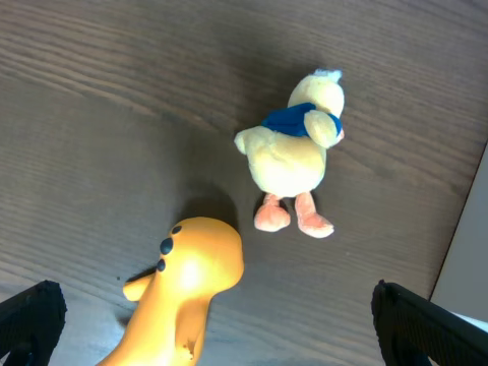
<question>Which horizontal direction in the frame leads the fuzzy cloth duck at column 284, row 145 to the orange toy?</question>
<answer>left</answer>
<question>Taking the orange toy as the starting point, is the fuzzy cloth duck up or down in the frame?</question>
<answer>up</answer>
